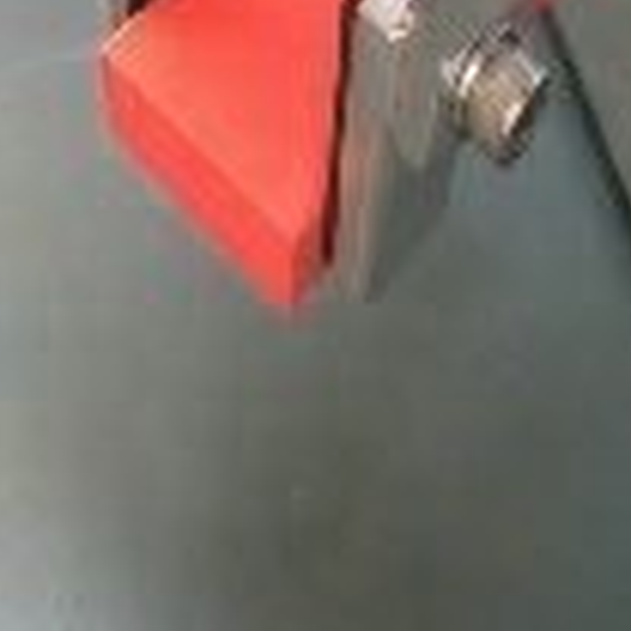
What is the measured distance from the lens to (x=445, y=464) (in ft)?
0.763

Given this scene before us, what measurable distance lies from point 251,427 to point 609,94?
0.404 feet

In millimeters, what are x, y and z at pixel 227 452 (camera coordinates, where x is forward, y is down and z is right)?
(229, 25, -22)

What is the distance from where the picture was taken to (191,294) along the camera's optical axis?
24.6 centimetres

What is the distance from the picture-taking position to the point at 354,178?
12.1 cm

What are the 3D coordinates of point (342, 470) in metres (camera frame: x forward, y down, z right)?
(0.230, 0.028, 0.006)

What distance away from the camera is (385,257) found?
0.428ft

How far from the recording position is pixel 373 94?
0.111 m

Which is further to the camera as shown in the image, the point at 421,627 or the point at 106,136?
the point at 106,136

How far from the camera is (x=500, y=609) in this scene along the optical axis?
0.719 ft

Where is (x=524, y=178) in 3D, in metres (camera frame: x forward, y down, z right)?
(0.271, -0.029, 0.058)

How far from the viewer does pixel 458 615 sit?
21.7 cm

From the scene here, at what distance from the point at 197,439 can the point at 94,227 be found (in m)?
0.056

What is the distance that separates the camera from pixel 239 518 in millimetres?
222

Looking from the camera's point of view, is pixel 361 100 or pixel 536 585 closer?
pixel 361 100

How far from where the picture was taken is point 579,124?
0.281 metres

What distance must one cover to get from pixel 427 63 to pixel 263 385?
13.5 centimetres

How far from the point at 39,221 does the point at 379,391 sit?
0.097 meters

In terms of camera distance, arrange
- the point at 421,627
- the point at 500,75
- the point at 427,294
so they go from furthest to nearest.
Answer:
the point at 427,294, the point at 421,627, the point at 500,75

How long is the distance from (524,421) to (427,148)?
0.133 metres

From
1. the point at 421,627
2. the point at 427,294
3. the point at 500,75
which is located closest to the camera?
the point at 500,75

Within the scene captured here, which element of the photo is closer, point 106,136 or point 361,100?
point 361,100

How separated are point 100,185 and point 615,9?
149 millimetres
